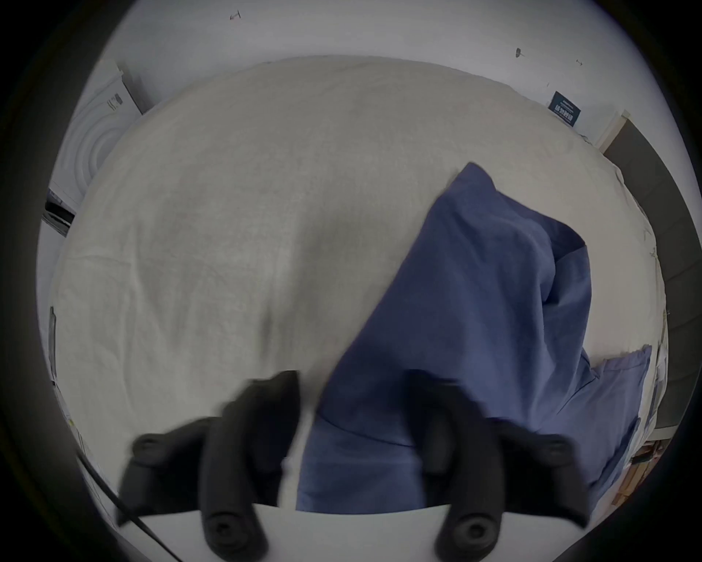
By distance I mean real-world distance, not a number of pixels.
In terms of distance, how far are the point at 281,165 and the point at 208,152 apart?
0.121m

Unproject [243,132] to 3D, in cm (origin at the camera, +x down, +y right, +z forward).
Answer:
(-18.2, -13.2, 18.6)

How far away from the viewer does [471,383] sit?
12.5 centimetres

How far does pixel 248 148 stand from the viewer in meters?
0.173

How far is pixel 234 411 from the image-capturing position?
2.65 inches

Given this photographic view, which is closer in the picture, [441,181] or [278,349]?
[278,349]

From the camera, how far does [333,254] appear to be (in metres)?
0.130

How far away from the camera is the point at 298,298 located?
0.122 meters

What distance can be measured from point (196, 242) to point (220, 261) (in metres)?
0.037

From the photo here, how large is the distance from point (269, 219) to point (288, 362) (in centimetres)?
9.9

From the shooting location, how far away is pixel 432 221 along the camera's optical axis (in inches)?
6.11

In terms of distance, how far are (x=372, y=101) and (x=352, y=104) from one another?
0.097 feet

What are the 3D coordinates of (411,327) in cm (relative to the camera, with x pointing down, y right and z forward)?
(3.1, 4.1, 13.7)

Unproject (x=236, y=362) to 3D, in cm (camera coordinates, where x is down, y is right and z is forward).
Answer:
(5.0, -7.1, 10.9)

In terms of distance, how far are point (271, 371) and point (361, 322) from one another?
0.198ft

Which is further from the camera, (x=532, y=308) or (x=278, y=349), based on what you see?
(x=532, y=308)

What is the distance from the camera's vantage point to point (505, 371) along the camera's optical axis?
131 millimetres

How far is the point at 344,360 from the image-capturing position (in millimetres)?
122

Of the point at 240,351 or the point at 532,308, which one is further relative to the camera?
the point at 532,308

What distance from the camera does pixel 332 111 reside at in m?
0.192

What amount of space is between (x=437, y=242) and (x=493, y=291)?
0.065 m
